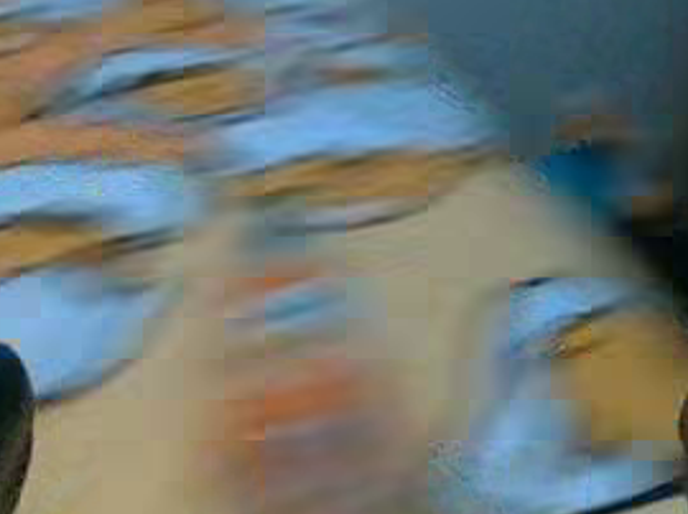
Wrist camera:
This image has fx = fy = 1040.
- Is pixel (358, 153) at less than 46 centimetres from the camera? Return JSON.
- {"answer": false}
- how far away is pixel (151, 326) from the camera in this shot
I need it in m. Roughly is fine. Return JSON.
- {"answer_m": 0.42}
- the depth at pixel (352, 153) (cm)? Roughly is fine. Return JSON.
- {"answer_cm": 61}
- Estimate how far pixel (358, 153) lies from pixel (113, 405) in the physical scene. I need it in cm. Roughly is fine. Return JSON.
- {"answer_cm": 28}
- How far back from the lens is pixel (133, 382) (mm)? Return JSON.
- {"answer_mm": 387}
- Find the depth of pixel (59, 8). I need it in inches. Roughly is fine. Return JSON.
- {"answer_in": 35}
